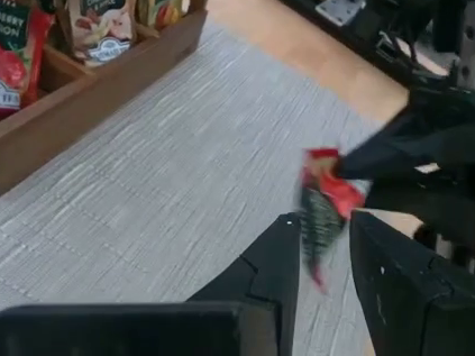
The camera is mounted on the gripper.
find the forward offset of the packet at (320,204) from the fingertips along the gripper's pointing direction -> It's 2.1in.
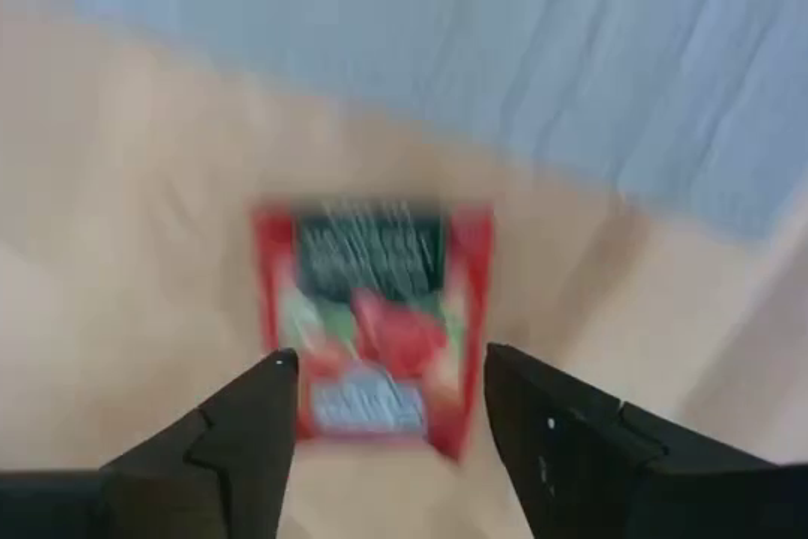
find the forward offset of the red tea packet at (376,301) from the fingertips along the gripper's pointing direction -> It's 1.0in.
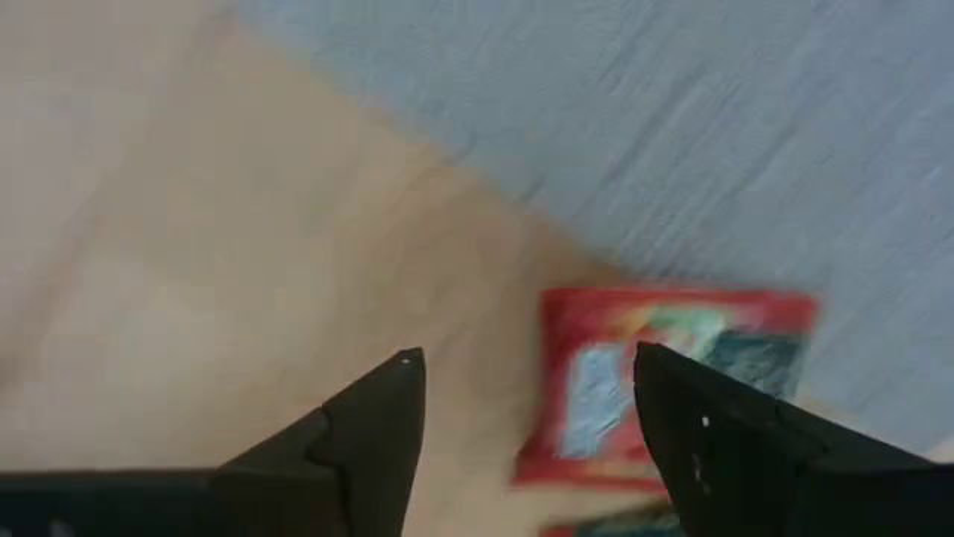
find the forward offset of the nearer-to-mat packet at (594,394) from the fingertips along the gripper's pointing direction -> It's 0.7in.
